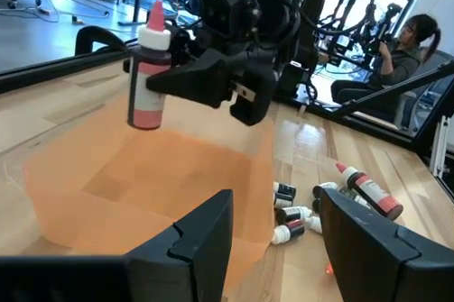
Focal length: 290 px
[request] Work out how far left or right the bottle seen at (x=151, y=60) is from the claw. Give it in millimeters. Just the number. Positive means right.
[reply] -100
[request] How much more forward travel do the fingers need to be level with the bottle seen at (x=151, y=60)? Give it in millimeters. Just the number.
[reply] 175
